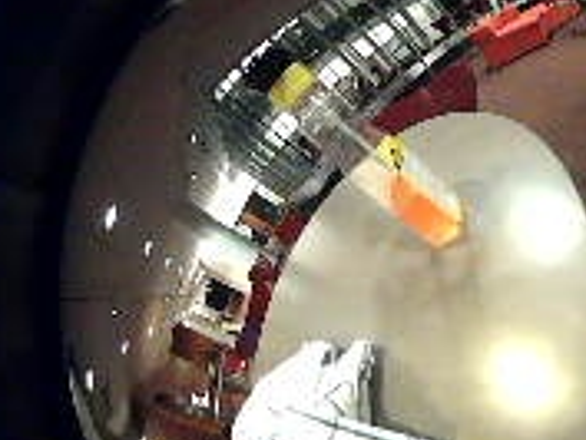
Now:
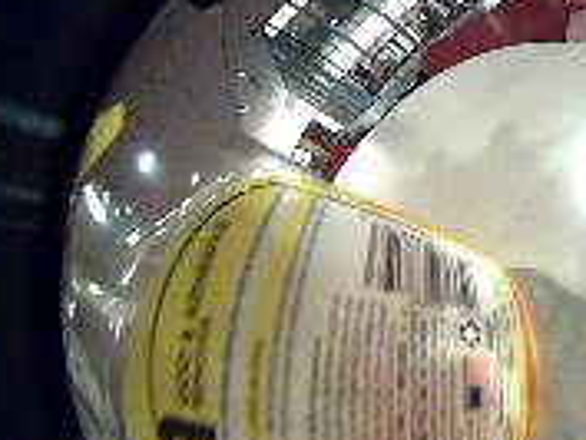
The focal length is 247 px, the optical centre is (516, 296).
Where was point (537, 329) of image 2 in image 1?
[459, 197]
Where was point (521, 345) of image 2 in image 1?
[453, 197]
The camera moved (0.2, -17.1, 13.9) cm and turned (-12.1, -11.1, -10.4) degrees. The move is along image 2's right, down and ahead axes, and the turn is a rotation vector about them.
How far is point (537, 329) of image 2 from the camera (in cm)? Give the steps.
Match in image 1: (459, 197)
Lens distortion: small
Without the rotation = (459, 197) rotated by (12.1, 11.1, 10.4) degrees = (529, 127)
Parallax in y = 127 - 329 = -202 px
Pixels from centre = 127 - 296 = -169 px
Depth = (focal length * move down - pixels from centre * move ahead) / parallax = (247 * (-17.1) - (-169) * 13.9) / (-202) = (-4223.7 - (-2349.1)) / (-202) = -1874.6 / (-202) = 9.3 cm
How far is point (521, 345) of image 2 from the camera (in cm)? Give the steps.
Match in image 1: (453, 197)
Lens distortion: small
Without the rotation = (453, 197) rotated by (12.1, 11.1, 10.4) degrees = (523, 127)
Parallax in y = 127 - 345 = -218 px
Pixels from centre = 127 - 296 = -169 px
Depth = (focal length * move down - pixels from centre * move ahead) / parallax = (247 * (-17.1) - (-169) * 13.9) / (-218) = (-4223.7 - (-2349.1)) / (-218) = -1874.6 / (-218) = 8.6 cm
